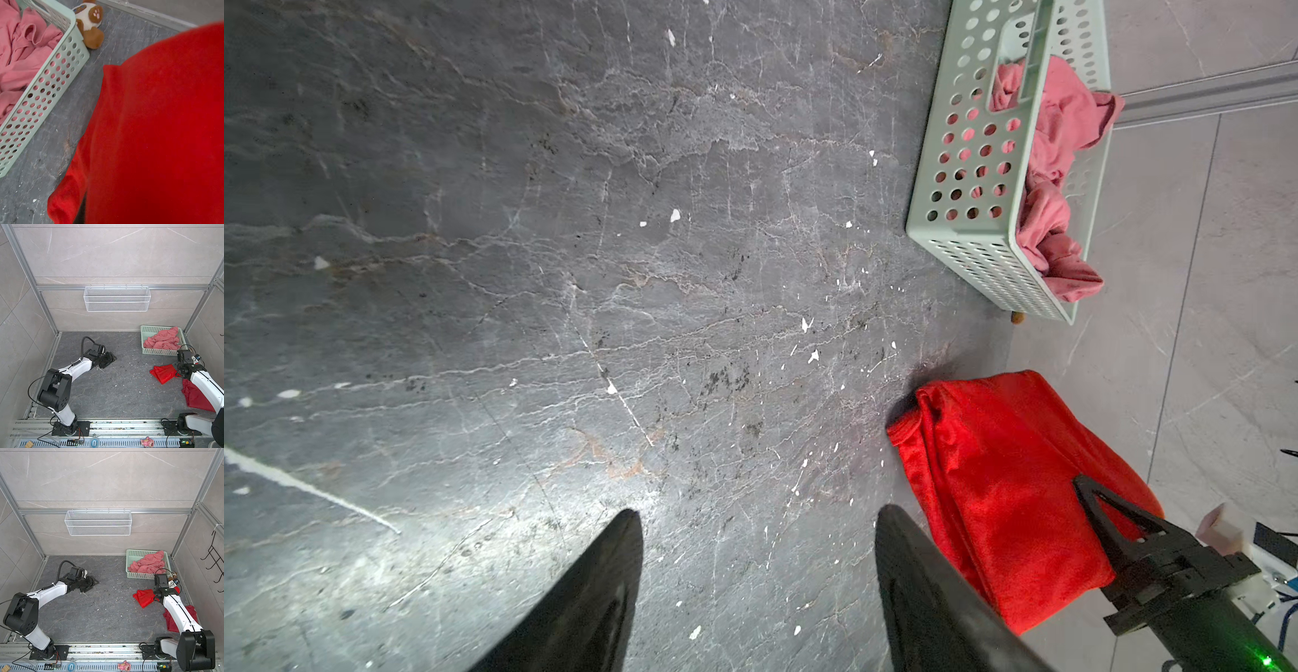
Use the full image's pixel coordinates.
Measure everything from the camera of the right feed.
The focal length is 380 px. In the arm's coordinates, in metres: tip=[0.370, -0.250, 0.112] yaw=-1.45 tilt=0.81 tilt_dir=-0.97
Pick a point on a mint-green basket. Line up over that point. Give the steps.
Mint-green basket: at (974, 233)
Spot straight below the gripper: (604, 424)
Gap right in the image ≈ 0.244 m
Gap up in the image ≈ 0.087 m
Image right, in the arm's axes = (cos(yaw), sin(yaw)) = (cos(-1.45), sin(-1.45)) = (0.121, -0.993)
Image up, in the arm's axes = (-sin(yaw), cos(yaw)) = (0.993, 0.121)
Move = gap right × image right + gap up × image up = 0.244 × (0.121, -0.993) + 0.087 × (0.993, 0.121) = (0.116, -0.232) m
Target = tip + move = (0.370, -0.250) + (0.116, -0.232) = (0.486, -0.482) m
Distance to move = √(0.116² + (-0.232)²) = 0.259 m
Already lined up (within 0.02 m)? 0.259 ≥ 0.02, so no
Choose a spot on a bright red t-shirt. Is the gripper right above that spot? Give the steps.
Bright red t-shirt: at (1003, 484)
Spot straight below the gripper: (604, 424)
Gap right in the image ≈ 0.309 m
Gap up in the image ≈ -0.112 m
Image right, in the arm's axes = (cos(yaw), sin(yaw)) = (cos(-1.45), sin(-1.45)) = (0.121, -0.993)
Image up, in the arm's axes = (-sin(yaw), cos(yaw)) = (0.993, 0.121)
Move = gap right × image right + gap up × image up = 0.309 × (0.121, -0.993) + (-0.112) × (0.993, 0.121) = (-0.074, -0.320) m
Target = tip + move = (0.370, -0.250) + (-0.074, -0.320) = (0.296, -0.570) m
Distance to move = √((-0.074)² + (-0.320)²) = 0.328 m
Lined up (within 0.02 m)? 0.328 ≥ 0.02, so no
